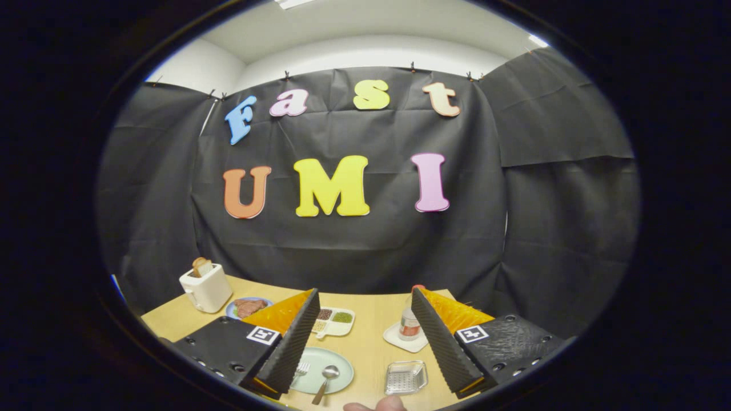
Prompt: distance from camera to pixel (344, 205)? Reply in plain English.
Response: Approximately 31.7 inches.

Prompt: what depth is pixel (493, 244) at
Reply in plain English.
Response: Pixel (493, 244) sits about 30.0 inches away.

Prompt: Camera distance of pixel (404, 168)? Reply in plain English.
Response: I'd estimate 32.2 inches.

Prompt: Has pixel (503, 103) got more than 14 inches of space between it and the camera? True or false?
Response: true

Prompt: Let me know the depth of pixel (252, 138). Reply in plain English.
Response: 30.4 inches or so.

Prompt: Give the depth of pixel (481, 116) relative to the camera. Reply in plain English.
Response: Estimated at 30.8 inches.

